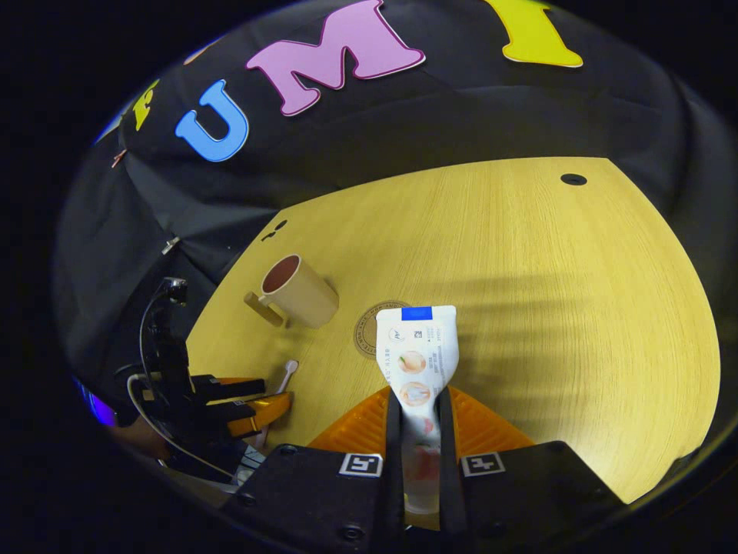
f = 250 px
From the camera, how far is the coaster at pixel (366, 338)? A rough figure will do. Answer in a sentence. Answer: In this image, the depth of the coaster at pixel (366, 338) is roughly 0.31 meters.
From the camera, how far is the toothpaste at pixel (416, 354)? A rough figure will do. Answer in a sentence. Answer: In this image, the depth of the toothpaste at pixel (416, 354) is roughly 0.13 meters.
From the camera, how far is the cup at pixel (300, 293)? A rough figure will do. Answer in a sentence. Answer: In this image, the depth of the cup at pixel (300, 293) is roughly 0.33 meters.
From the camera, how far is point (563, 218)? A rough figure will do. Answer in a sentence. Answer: In this image, the depth of point (563, 218) is roughly 0.27 meters.
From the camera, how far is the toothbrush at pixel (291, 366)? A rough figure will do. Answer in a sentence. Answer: In this image, the depth of the toothbrush at pixel (291, 366) is roughly 0.33 meters.
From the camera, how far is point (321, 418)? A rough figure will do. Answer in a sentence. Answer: In this image, the depth of point (321, 418) is roughly 0.26 meters.
